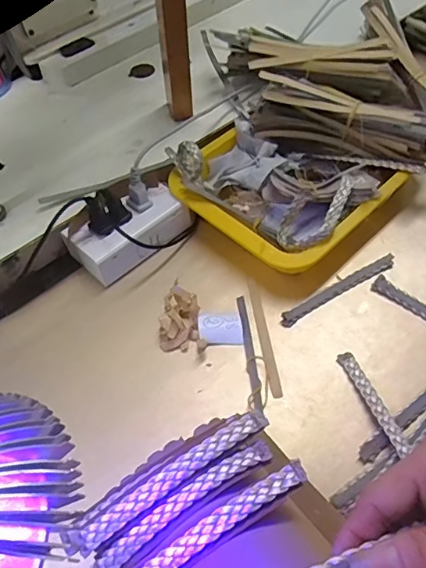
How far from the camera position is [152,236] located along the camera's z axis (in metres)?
0.523

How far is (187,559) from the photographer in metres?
0.264

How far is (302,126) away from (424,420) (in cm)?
34.5

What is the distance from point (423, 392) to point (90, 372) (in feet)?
0.966

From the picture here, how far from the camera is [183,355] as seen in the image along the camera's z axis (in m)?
0.464

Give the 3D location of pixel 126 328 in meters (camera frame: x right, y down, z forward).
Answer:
(-0.085, 0.044, 0.486)

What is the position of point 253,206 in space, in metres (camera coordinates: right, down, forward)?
(0.045, -0.085, 0.551)

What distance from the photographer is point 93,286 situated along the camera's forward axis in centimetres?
51.5

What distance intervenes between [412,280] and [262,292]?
149mm

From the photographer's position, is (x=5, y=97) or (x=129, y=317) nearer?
(x=129, y=317)

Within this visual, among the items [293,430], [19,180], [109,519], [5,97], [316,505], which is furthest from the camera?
[5,97]

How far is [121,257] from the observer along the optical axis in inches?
20.15

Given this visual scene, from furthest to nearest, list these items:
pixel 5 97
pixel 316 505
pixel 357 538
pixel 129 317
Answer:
1. pixel 5 97
2. pixel 129 317
3. pixel 316 505
4. pixel 357 538

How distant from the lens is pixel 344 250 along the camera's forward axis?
19.99 inches

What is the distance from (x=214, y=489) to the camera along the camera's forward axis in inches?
11.10

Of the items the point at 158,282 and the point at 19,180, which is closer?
the point at 158,282

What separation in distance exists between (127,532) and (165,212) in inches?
13.03

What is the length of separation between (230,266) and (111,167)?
7.10 inches

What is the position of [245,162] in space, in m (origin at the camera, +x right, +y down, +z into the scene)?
(0.037, -0.138, 0.569)

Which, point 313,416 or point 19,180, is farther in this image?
point 19,180

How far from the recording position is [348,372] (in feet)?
1.435

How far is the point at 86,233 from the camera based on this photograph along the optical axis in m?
0.510

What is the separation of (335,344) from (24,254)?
1.063ft
